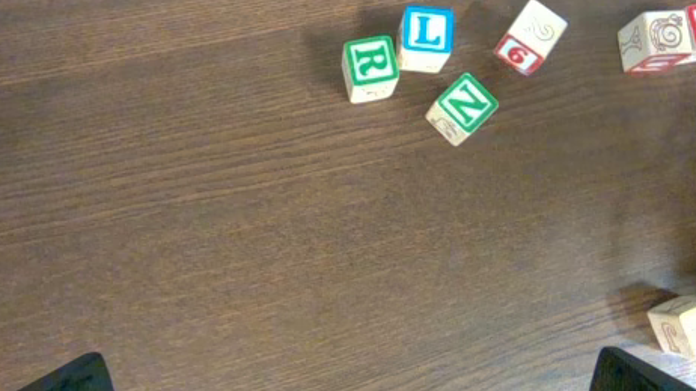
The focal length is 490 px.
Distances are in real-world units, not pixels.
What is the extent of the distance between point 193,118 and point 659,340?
34.3 cm

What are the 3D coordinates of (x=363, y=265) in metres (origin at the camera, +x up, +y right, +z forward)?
(-0.045, 0.010, 0.316)

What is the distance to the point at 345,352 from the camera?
0.307m

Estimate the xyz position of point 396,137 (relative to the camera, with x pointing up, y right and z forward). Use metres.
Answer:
(0.039, 0.033, 0.332)

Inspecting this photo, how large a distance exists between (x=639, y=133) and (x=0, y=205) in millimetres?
431

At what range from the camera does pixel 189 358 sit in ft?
0.987

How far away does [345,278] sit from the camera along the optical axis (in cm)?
31.4

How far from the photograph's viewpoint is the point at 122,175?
0.317 metres

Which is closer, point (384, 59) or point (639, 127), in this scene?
point (384, 59)

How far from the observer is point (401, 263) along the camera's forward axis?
0.318 meters

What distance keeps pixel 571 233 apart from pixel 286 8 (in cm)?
24.9

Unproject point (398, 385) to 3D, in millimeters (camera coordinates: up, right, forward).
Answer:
(-120, 32, 305)

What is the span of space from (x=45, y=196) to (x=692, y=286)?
17.02 inches

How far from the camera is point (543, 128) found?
13.34 inches

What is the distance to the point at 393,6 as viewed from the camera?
34.8cm

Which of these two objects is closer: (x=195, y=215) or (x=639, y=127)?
(x=195, y=215)

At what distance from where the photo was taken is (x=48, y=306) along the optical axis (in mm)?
302

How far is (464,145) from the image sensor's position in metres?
0.334

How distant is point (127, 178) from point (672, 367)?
1.246 feet

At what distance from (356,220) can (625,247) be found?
0.185 m
